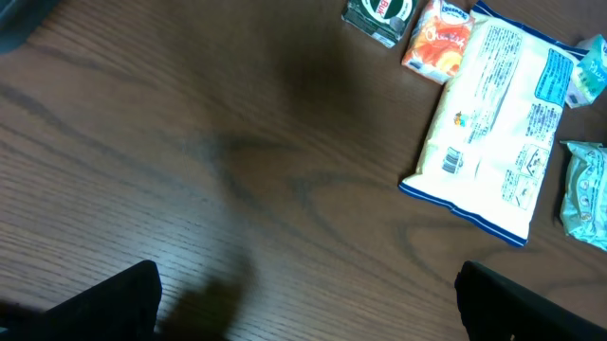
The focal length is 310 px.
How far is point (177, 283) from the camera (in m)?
0.257
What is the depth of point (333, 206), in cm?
29.5
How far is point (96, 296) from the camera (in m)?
0.072
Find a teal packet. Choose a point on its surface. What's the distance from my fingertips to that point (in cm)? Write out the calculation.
Where the fingertips would meet: at (302, 280), depth ≈ 9.5 cm
Teal packet: at (584, 202), depth ≈ 34.9 cm
Forward = object depth − fingertip depth = 34.9 − 9.5 = 25.4 cm
Right of the fingertips ≈ 32.1 cm
Down from the fingertips ≈ 0.2 cm
Straight-line distance = √(forward² + right² + down²) = √(25.4² + 32.1² + 0.2²) = 40.9 cm
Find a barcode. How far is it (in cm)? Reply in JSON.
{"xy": [451, 161], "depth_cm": 29.5}
